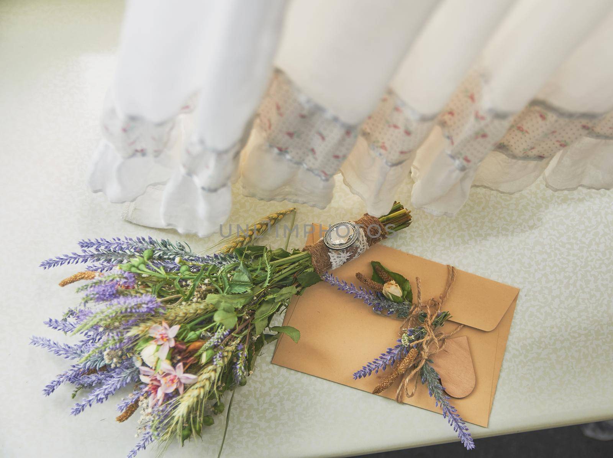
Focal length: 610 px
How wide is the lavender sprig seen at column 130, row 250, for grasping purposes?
about 1.7 centimetres
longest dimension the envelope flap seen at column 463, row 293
about 19.6 centimetres
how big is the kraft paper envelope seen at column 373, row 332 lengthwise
about 20.7 centimetres
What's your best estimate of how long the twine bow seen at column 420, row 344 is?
about 13.0 centimetres
